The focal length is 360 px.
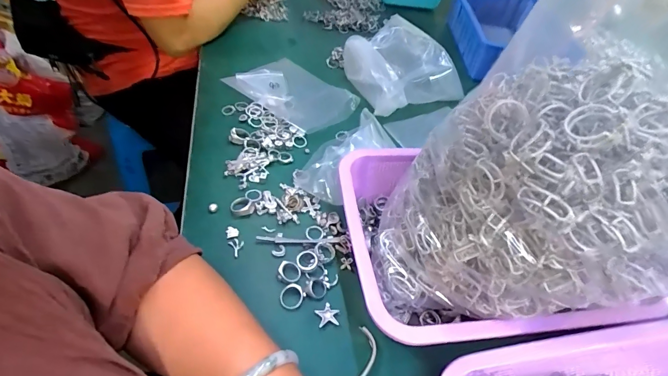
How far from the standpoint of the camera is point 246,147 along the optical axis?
50.2 centimetres

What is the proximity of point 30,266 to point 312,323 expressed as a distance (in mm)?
238

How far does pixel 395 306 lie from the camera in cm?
34.8

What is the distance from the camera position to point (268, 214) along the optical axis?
439 millimetres

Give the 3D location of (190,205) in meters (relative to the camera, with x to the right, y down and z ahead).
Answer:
(-0.172, 0.021, 0.435)

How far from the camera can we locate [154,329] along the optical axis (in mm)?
272

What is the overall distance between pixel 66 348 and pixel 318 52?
602 mm

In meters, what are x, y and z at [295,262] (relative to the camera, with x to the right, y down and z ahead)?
(-0.042, 0.081, 0.396)

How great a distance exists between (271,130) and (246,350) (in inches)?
12.81

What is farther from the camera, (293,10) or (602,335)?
(293,10)

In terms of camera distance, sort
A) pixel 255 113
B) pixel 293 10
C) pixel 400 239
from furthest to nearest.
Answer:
pixel 293 10
pixel 255 113
pixel 400 239

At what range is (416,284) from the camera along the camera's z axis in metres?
0.326

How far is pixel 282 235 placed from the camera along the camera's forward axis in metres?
0.421

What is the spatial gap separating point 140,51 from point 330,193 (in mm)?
555

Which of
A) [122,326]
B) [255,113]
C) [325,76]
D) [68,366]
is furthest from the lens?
[325,76]

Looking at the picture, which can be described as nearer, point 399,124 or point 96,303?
point 96,303

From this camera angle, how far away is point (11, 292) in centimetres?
17.8

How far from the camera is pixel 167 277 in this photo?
289 mm

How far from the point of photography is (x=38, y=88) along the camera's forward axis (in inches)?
46.16

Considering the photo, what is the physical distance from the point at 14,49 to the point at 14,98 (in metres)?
0.151

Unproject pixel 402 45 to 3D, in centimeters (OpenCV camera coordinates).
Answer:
(11.9, -24.6, 63.0)

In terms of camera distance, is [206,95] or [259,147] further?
[206,95]

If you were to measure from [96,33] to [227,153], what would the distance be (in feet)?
1.437
